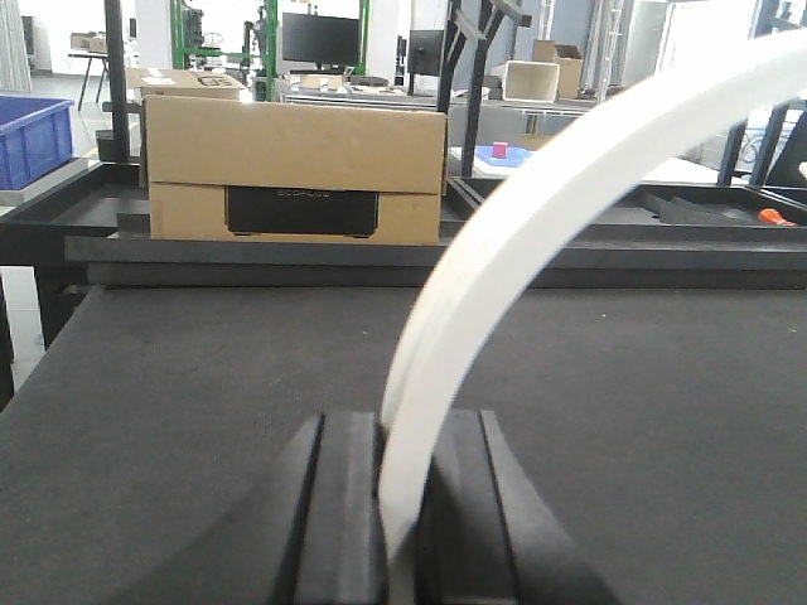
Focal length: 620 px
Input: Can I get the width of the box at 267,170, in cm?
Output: Approximately 20.8cm.
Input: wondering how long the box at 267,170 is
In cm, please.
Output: Approximately 44.3cm.
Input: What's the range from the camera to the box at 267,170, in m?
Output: Approximately 0.946m.
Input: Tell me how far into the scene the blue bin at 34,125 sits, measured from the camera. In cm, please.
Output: Approximately 149.1cm.
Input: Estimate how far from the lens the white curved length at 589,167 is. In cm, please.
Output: Approximately 7.9cm.
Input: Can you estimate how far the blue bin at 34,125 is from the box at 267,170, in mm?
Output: Approximately 877mm.
